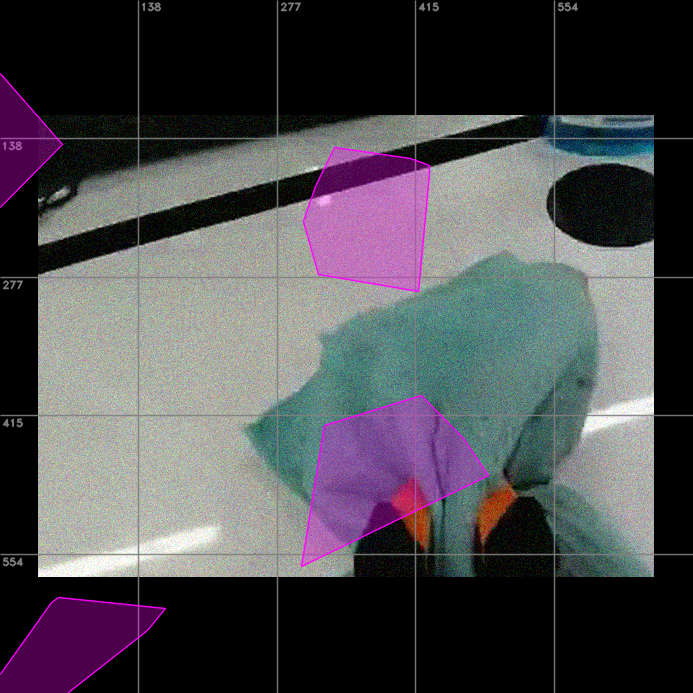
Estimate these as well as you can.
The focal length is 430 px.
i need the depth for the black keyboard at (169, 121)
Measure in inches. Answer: 16.8
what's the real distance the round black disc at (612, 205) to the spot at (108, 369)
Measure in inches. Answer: 14.0
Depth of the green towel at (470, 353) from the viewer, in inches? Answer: 6.4
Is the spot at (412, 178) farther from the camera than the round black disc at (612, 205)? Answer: yes
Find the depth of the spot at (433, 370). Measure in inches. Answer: 6.4
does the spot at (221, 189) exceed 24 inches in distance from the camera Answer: no
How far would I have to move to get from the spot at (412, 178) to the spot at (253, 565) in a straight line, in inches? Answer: 11.8
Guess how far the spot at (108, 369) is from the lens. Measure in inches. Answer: 12.4
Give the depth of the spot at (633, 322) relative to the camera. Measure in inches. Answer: 9.0
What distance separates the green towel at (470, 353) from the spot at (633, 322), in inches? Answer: 5.5
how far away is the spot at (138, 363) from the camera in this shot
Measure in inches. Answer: 12.3
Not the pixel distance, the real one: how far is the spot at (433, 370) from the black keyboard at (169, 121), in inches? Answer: 14.5
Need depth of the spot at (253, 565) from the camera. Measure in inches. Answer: 8.2
